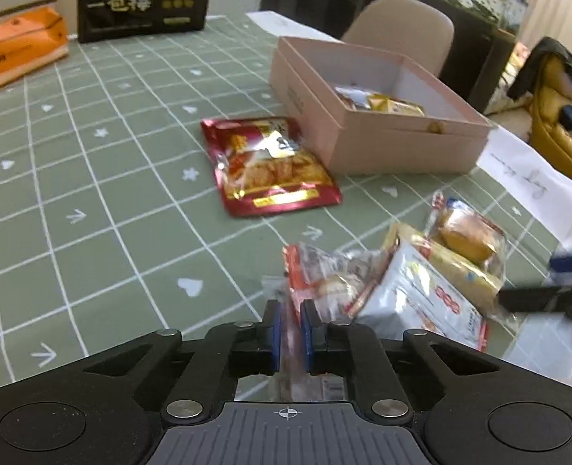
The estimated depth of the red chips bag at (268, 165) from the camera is 11.0 inches.
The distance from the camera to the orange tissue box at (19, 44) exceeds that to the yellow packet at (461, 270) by 4.0 inches.
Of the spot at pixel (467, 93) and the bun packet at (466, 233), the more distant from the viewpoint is the spot at pixel (467, 93).
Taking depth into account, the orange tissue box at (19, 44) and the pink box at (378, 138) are 18.8 inches apart.
